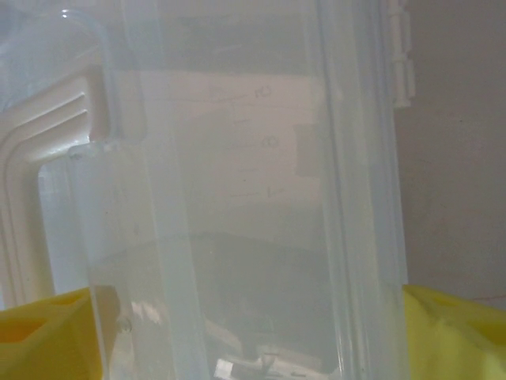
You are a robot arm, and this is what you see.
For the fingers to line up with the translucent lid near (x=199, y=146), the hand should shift 1.4 inches to the left.
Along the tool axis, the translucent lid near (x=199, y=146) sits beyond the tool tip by 4.9 inches.
